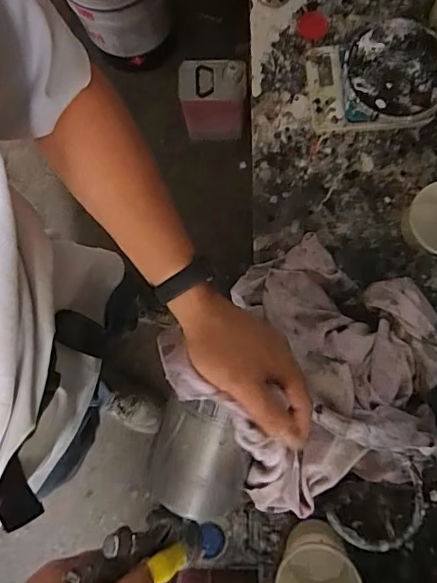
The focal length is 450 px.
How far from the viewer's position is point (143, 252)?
0.378 meters

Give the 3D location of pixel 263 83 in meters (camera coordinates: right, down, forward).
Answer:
(0.070, -0.326, 0.638)

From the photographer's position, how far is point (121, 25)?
1.070m

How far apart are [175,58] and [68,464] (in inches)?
51.63

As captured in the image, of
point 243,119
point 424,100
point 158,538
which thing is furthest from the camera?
point 243,119

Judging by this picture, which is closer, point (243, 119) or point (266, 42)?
point (266, 42)

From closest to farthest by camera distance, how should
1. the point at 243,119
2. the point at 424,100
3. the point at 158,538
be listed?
the point at 158,538 → the point at 424,100 → the point at 243,119

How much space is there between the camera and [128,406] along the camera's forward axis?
1.255 m

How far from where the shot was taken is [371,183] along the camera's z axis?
2.085 feet

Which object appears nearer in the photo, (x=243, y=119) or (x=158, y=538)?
(x=158, y=538)

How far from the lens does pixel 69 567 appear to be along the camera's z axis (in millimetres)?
406

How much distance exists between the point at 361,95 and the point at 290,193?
0.170m

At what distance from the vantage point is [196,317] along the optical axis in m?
0.371

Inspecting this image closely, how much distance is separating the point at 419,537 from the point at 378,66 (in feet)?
2.035

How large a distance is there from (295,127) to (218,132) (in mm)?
674

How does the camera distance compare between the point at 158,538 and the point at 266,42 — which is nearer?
the point at 158,538

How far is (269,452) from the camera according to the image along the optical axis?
380 mm

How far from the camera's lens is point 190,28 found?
1350 mm

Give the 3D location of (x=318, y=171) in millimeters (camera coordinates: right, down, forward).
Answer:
(149, -188, 642)

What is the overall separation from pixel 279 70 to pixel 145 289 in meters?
0.744

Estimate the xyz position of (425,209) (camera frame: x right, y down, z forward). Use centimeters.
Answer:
(26.9, -11.7, 57.1)

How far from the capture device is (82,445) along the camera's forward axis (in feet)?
2.169

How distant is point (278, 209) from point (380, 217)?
14.6cm
